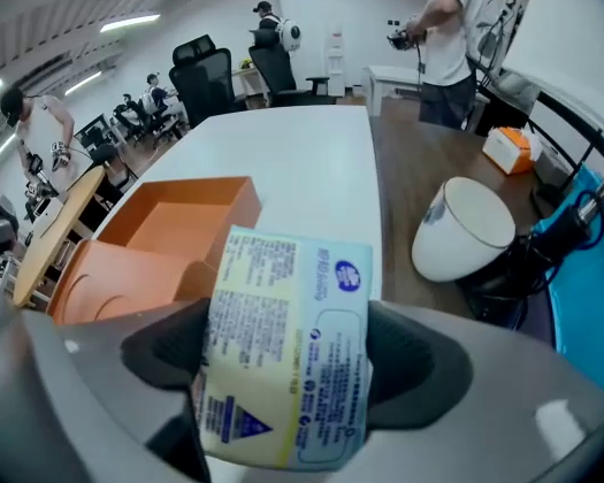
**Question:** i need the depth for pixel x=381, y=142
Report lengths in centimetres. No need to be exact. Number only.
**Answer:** 30

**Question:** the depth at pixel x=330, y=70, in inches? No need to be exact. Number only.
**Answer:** 74

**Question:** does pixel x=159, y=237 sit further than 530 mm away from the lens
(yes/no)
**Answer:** No.

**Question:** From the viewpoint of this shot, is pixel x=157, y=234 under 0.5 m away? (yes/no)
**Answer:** Yes.

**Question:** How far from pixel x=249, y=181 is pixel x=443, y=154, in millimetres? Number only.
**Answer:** 371

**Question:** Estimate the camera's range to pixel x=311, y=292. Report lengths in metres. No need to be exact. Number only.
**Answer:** 0.08

